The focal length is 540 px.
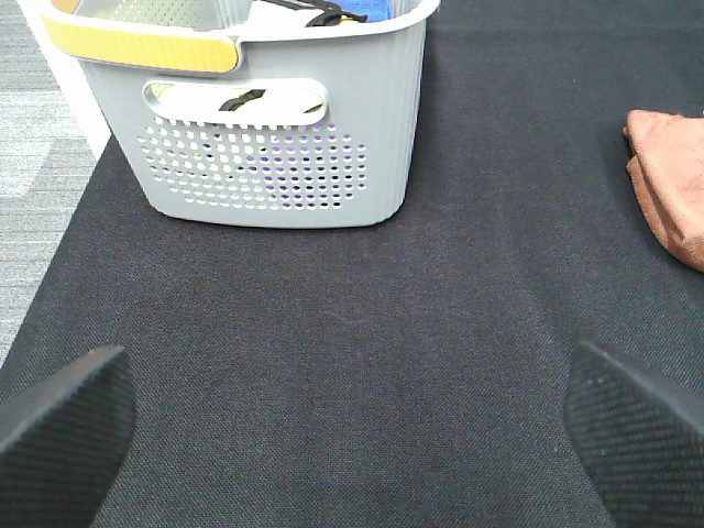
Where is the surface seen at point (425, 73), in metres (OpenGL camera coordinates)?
(0.078, 0.172, -0.563)

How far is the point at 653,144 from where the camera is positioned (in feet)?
1.398

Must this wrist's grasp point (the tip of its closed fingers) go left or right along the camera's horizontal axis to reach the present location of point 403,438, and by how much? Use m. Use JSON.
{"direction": "right", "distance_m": 0.032}

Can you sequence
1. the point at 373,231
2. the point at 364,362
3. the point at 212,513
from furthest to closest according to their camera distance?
the point at 373,231 → the point at 364,362 → the point at 212,513

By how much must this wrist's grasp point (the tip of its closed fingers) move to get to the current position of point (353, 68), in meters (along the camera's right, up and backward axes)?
(0.002, 0.128, -0.184)

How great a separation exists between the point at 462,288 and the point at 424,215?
75 millimetres

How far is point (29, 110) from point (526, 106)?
4.912 feet

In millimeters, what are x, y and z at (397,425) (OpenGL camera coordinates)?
(29, -113, -332)

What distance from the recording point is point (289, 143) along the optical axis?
13.82 inches

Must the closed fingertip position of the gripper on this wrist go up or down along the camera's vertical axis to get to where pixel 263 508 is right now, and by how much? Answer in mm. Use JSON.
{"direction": "down", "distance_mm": 119}

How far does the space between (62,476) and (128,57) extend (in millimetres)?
264

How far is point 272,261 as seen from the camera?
41.3cm

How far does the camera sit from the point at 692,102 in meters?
0.512

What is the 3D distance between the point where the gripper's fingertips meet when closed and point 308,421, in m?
0.230

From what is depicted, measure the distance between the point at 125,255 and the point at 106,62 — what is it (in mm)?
163

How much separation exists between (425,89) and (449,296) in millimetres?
248

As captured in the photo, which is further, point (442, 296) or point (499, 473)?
point (442, 296)

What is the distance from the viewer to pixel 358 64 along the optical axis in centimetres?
30.2

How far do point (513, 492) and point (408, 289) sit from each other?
0.471 ft

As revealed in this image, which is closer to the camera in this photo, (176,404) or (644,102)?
(176,404)

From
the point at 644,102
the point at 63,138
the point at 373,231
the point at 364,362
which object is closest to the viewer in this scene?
the point at 364,362

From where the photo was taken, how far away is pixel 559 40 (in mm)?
592

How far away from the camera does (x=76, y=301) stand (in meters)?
0.398

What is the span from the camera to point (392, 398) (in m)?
0.342

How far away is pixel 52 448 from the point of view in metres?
0.088

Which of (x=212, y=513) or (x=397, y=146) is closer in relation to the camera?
(x=212, y=513)

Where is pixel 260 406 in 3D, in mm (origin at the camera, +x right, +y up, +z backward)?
(-56, -105, -342)
